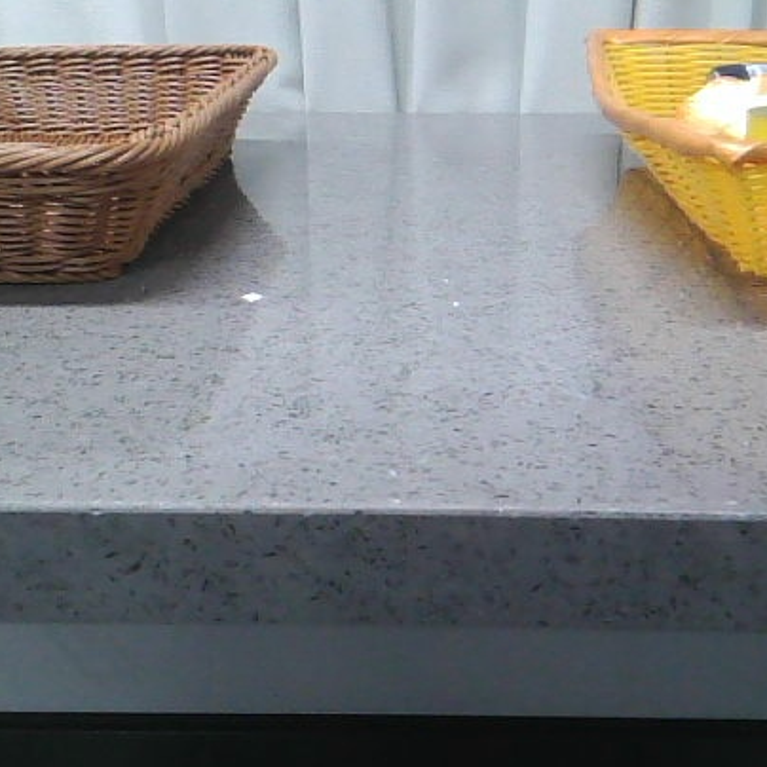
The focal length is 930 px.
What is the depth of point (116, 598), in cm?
26.4
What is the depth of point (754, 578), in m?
0.257
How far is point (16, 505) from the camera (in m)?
0.253
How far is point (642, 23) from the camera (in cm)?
80.3
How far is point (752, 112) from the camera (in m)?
0.576
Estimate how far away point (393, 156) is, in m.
0.869
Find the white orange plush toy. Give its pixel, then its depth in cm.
(720, 105), 58.2 cm
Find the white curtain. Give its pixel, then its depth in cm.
(354, 18), 79.9 cm
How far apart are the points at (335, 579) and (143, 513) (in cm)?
5.5
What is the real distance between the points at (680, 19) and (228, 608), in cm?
71.8
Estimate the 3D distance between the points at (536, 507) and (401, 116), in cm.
66.2
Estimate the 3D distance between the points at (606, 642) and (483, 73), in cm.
64.8
